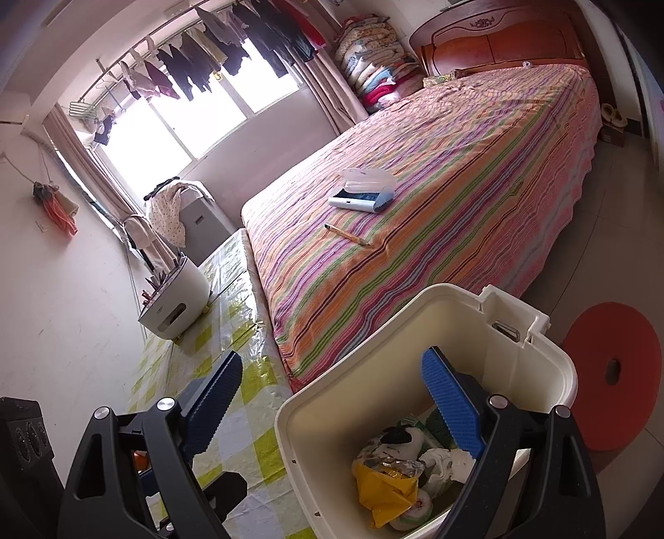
Nearer to camera: the spot at (248, 444), or the white bin seen at (535, 360)?
Answer:
the white bin seen at (535, 360)
How much farther from the camera is the spot at (123, 329) than the spot at (408, 322)? Round it.
Answer:
around 0.69 m
Is the trash seen at (388, 485) at less than 0.09 m from the camera?
Answer:
no
